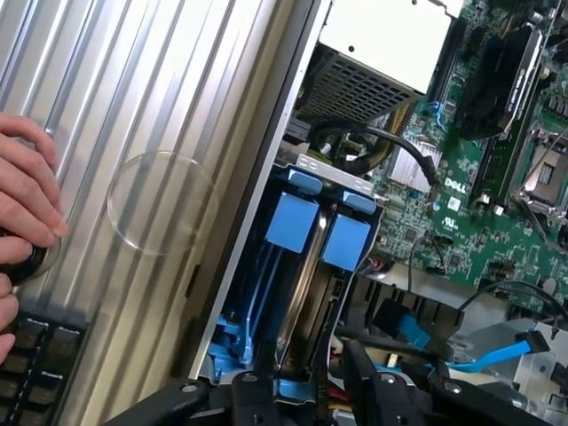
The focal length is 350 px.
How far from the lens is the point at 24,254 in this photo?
25.6 cm

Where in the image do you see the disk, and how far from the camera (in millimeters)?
(291, 222), 179 millimeters

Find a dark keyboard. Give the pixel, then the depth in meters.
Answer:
(35, 355), 0.276 meters

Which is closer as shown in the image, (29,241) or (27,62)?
(29,241)

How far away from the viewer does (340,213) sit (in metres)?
0.19

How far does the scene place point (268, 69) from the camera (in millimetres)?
338

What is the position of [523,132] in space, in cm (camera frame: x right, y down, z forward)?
(25.5, -9.0, 36.7)

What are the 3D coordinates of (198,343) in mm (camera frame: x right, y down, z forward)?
(-39, 58, 159)

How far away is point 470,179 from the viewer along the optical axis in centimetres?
36.2

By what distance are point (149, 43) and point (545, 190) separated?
436 millimetres

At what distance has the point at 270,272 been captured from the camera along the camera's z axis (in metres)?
0.20

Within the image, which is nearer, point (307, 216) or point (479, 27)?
point (307, 216)

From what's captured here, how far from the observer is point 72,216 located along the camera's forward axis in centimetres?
30.5

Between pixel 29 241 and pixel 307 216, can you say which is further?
pixel 29 241

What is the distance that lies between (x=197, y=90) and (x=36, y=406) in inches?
11.71

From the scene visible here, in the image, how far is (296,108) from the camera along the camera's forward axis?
0.674 feet

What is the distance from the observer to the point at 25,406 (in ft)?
0.90

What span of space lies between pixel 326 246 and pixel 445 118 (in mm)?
251

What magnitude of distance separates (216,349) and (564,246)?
40.7 centimetres
